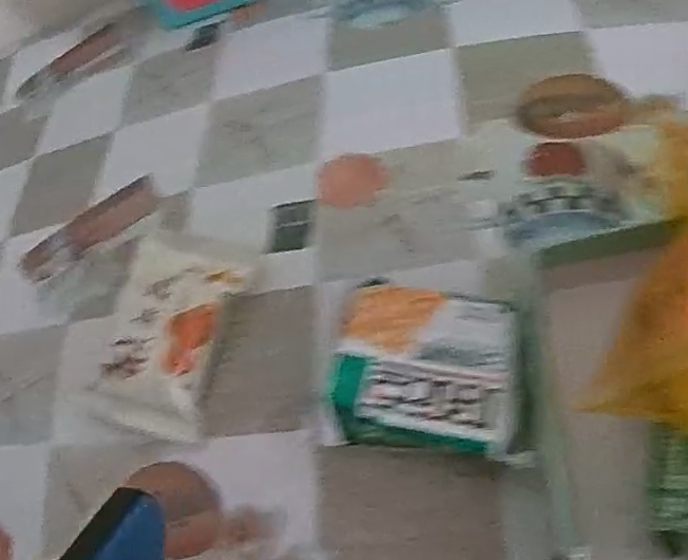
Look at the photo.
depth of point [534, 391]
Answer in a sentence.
Along the camera's viewing axis, point [534, 391] is 19.5 cm out.

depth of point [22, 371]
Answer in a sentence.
From where the picture was taken, point [22, 371] is about 29.3 cm away.

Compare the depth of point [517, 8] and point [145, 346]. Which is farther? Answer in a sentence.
Of point [517, 8] and point [145, 346], the more distant from the viewpoint is point [517, 8].

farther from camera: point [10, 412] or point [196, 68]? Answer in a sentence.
Checking point [10, 412] against point [196, 68], the farther from the camera turns out to be point [196, 68].

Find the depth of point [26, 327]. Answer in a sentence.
Point [26, 327] sits 30.6 cm from the camera.

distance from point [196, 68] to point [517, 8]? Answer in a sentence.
The distance separating point [196, 68] and point [517, 8] is roughly 18.3 cm.

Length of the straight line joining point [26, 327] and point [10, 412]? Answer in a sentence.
The straight-line distance between point [26, 327] and point [10, 412] is 4.5 cm.

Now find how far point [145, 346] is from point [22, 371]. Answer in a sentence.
The segment joining point [22, 371] and point [145, 346] has a length of 9.4 cm.

